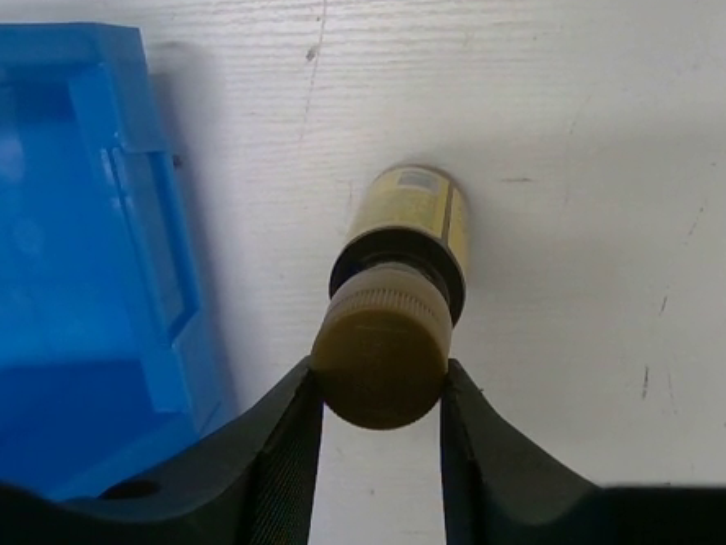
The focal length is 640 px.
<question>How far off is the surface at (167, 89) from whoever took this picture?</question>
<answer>The distance between the lens and the surface at (167, 89) is 269 millimeters.</answer>
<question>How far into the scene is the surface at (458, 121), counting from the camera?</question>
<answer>The camera is separated from the surface at (458, 121) by 258 millimeters.</answer>
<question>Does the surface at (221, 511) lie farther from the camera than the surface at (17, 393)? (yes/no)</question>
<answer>No.</answer>
